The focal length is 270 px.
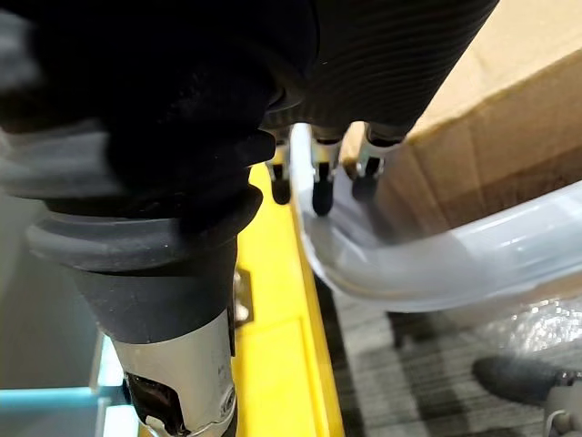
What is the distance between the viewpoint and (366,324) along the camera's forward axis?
579 millimetres

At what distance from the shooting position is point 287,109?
0.082 meters

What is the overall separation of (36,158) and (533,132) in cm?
18.5

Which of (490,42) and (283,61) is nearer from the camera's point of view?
(283,61)

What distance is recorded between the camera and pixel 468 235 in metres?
0.120

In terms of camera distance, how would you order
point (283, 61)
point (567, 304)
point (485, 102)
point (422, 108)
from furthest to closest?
point (567, 304), point (485, 102), point (422, 108), point (283, 61)

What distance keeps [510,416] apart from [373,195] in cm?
51.4

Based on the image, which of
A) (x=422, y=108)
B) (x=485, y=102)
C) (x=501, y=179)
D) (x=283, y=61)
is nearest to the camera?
(x=283, y=61)

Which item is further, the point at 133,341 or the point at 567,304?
the point at 567,304

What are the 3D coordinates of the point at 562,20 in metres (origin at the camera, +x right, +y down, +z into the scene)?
(0.111, -0.084, 0.104)

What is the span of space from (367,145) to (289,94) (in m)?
0.063

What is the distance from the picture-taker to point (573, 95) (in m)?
0.110

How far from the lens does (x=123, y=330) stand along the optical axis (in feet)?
0.206

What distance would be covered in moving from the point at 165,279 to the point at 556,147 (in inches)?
7.39

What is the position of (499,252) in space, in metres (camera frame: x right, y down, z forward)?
(0.089, 0.009, 0.114)

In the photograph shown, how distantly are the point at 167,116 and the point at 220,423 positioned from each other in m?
0.079

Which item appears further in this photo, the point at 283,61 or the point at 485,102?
the point at 485,102

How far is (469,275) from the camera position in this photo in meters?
0.118

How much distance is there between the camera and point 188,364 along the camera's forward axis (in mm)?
69

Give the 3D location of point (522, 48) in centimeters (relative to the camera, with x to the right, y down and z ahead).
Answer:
(9.8, -7.5, 11.1)

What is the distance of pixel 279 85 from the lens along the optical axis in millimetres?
61

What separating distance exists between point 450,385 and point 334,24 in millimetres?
594

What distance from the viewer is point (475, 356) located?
47.5 cm
